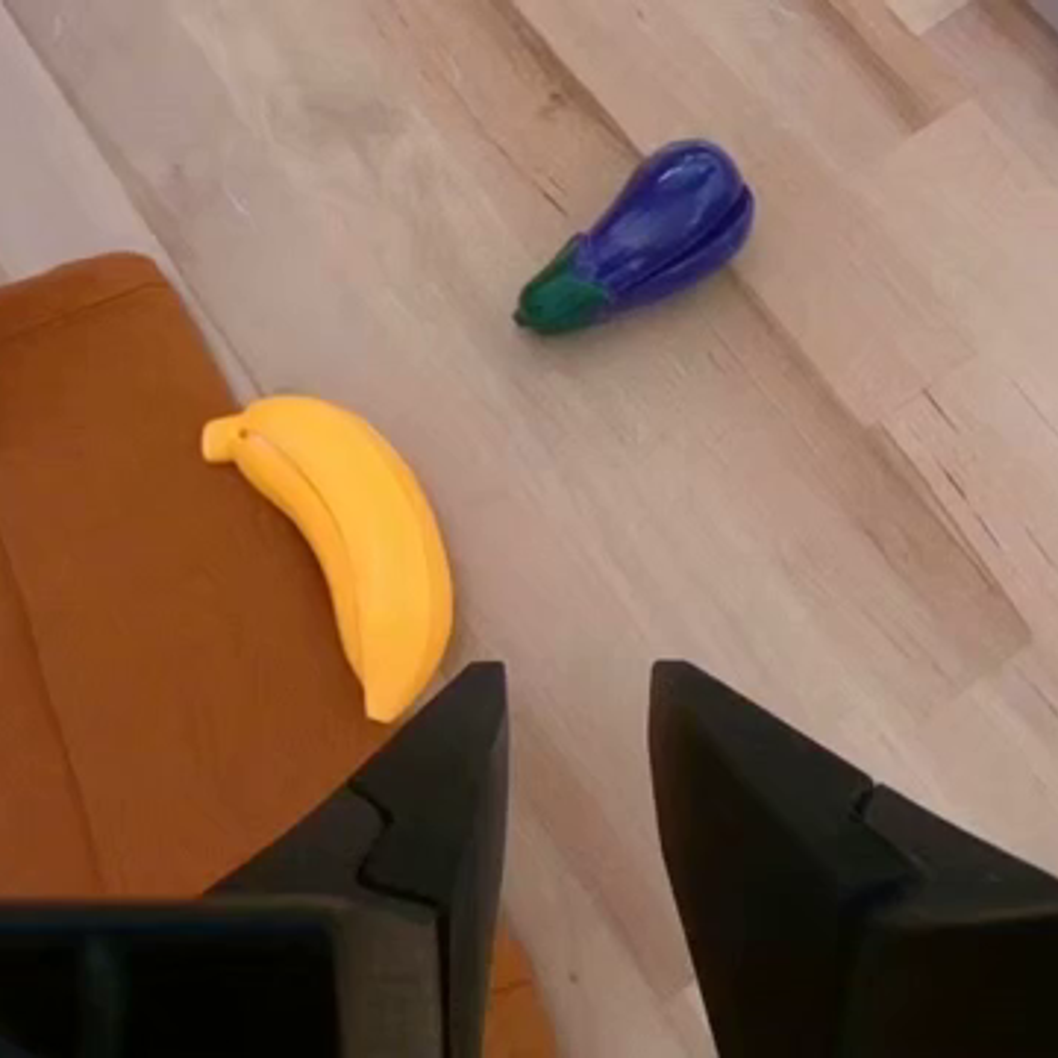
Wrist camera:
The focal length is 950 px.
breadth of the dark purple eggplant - 2.9cm
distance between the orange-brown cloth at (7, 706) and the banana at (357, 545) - 11.7cm
